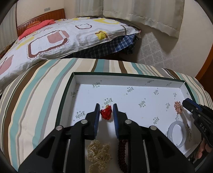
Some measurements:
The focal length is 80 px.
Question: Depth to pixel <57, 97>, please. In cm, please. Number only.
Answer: 15.7

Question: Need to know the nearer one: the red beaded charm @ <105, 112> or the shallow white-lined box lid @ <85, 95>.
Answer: red beaded charm

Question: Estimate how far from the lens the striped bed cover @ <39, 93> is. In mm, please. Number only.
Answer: 157

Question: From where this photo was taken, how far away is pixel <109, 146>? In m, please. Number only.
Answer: 0.101

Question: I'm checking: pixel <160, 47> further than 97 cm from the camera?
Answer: No

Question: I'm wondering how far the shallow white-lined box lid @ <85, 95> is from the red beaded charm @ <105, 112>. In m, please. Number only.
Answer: 0.065

